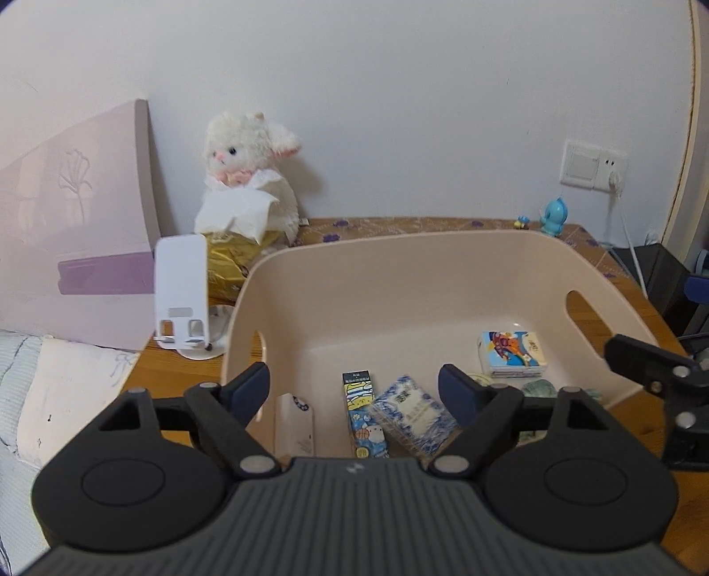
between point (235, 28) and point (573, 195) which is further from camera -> point (573, 195)
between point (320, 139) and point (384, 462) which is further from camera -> point (320, 139)
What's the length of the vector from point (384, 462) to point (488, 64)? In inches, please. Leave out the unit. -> 23.0
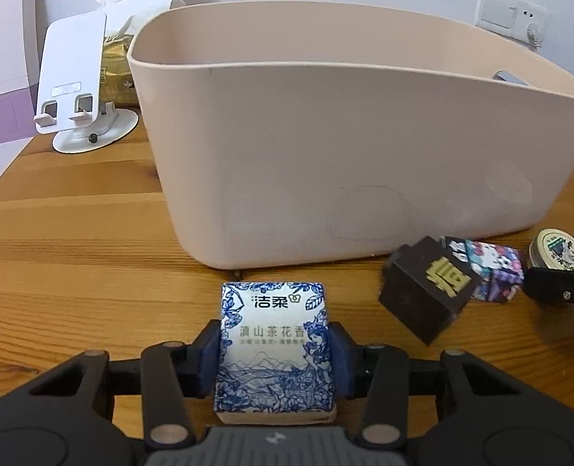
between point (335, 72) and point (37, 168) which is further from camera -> point (37, 168)
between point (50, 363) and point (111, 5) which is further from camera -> point (111, 5)
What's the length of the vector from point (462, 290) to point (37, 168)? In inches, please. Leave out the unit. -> 14.1
